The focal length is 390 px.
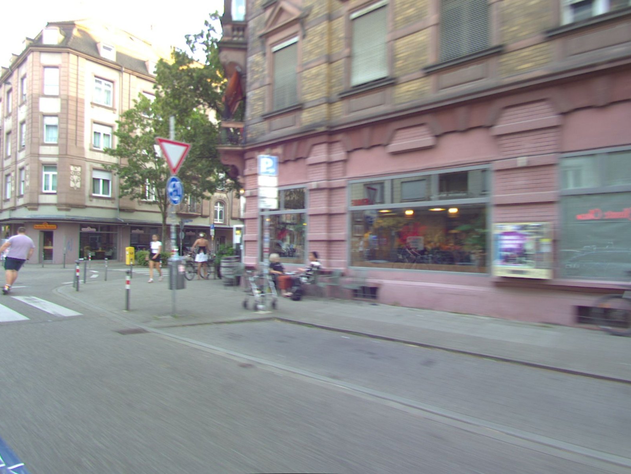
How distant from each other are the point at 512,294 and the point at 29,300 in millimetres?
11708

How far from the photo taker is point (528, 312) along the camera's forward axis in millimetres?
7642

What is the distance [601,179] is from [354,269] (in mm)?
5345

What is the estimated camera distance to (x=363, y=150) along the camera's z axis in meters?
10.2

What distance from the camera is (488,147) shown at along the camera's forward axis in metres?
8.29

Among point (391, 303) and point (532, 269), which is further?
point (391, 303)

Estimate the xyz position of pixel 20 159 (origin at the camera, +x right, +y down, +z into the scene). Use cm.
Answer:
(-2311, -589, 2966)

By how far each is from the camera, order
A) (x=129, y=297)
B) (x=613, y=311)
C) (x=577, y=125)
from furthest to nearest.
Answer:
(x=129, y=297), (x=577, y=125), (x=613, y=311)

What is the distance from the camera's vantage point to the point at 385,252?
1052 centimetres

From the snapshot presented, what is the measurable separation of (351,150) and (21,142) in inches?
1243

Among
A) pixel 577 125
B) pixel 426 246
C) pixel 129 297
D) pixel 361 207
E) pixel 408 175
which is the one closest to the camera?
pixel 577 125

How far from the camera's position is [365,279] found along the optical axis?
949 centimetres

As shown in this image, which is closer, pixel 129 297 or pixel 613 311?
pixel 613 311

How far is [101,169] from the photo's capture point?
29.9m

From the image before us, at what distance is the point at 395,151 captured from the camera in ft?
31.3

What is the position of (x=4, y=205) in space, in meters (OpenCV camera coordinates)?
(-26.68, -2.57, 32.45)

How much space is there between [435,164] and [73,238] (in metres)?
28.3

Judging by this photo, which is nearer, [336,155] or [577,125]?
[577,125]

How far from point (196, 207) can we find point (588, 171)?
109 ft

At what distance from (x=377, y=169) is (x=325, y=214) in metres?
1.83

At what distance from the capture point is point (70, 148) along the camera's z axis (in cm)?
2812

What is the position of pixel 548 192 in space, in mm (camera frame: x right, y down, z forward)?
(4336, -801, 7570)

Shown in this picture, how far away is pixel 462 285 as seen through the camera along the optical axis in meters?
8.47
